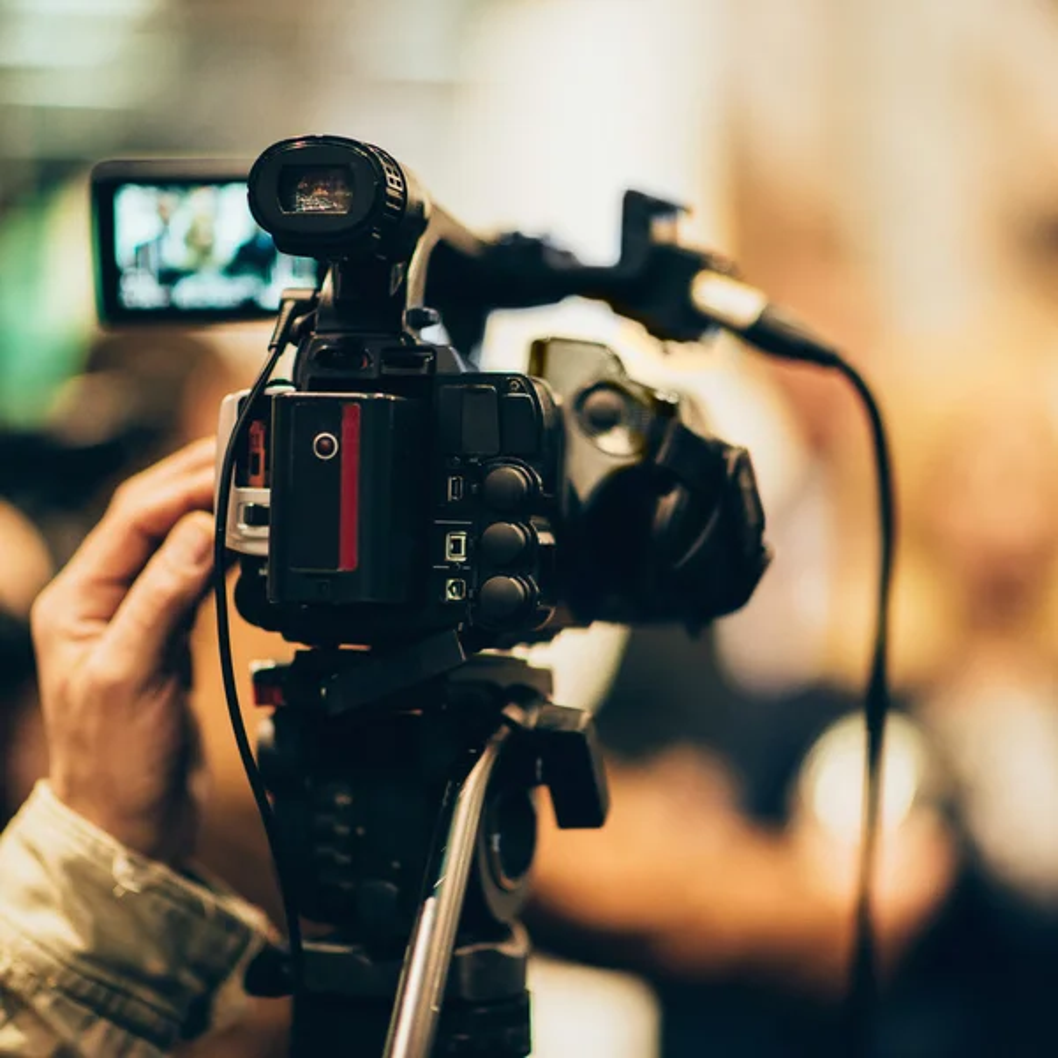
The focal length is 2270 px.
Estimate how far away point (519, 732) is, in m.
0.798
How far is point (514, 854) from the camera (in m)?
0.829
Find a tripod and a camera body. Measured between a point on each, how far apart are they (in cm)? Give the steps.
Tripod: pixel (417, 840), depth ~ 79.2 cm
Camera body: pixel (459, 455), depth ~ 74.8 cm
Offset in the image plane ~ 13.4 cm
Depth offset = 79.2 - 74.8 = 4.4 cm
Straight-line distance = sqrt(offset in the image plane**2 + depth offset**2) = sqrt(13.4**2 + 4.4**2) = 14.1 cm
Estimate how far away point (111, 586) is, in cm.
89.1
